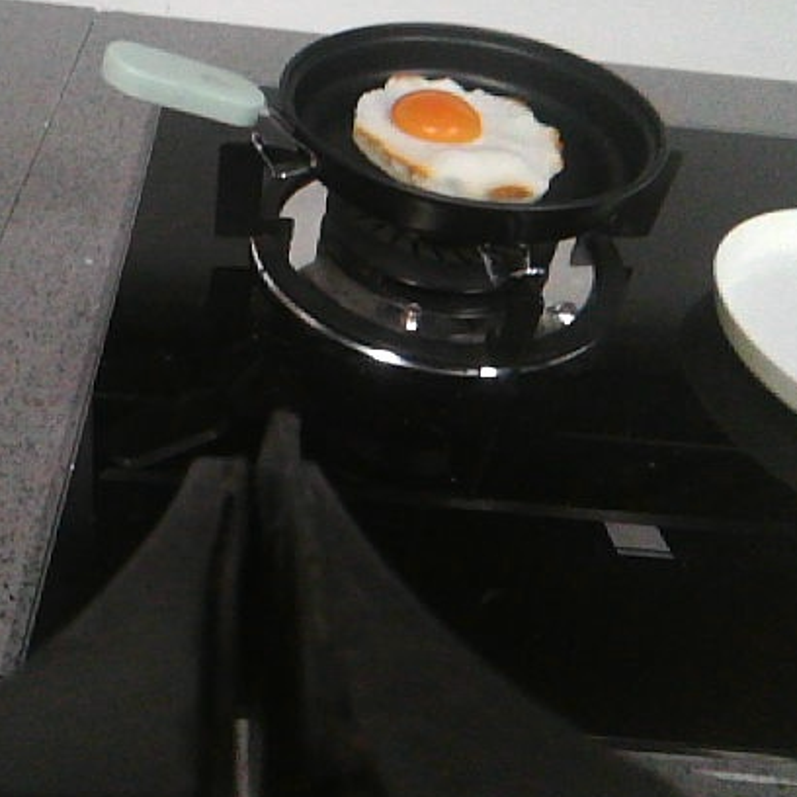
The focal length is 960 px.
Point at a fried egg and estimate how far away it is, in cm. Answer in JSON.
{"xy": [448, 139], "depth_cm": 41.0}
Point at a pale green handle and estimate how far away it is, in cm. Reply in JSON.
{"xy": [161, 79], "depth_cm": 35.0}
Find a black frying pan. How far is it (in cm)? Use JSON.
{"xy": [618, 159], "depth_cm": 41.7}
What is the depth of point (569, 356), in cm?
41.1
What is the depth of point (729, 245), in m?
0.46
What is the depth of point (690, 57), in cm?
69.3
